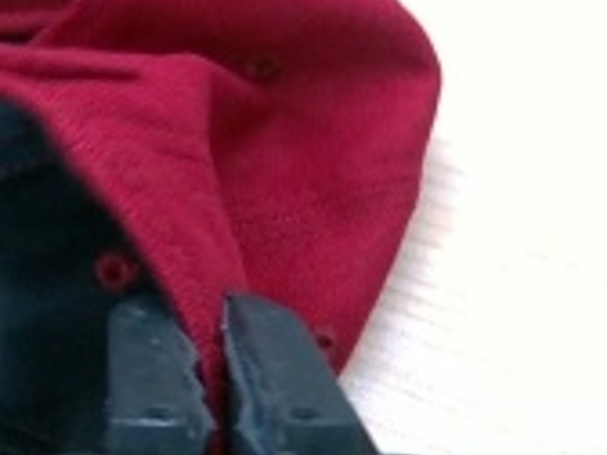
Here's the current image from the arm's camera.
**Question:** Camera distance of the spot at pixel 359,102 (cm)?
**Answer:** 18.1 centimetres or so.

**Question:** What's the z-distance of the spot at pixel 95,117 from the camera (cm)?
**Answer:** About 11.5 centimetres.

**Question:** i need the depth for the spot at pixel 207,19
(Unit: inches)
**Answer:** It's roughly 6.4 inches from the lens.

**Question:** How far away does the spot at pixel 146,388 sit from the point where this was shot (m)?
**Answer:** It's 0.081 metres away.

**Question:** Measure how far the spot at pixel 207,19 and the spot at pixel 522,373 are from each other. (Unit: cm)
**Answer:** Roughly 9.5 centimetres in a straight line.

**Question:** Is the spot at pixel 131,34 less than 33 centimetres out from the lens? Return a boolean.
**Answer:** true

